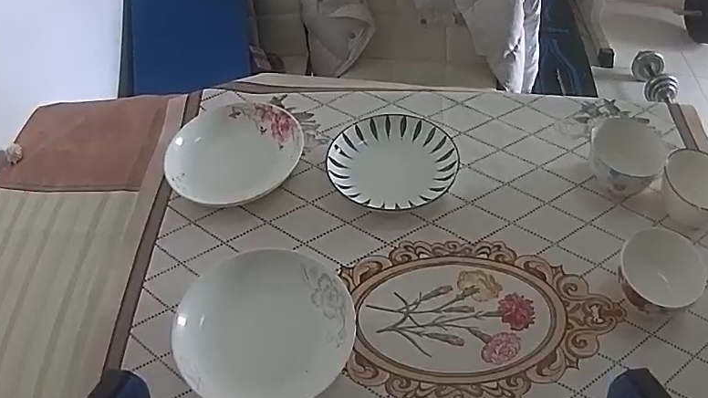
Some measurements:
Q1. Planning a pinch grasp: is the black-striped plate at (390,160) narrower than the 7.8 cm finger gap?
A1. nope

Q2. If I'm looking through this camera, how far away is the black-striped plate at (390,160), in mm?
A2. approx. 792 mm

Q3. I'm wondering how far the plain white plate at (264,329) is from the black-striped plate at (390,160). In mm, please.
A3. approx. 306 mm

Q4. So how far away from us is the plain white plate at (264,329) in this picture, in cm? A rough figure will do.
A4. approx. 63 cm

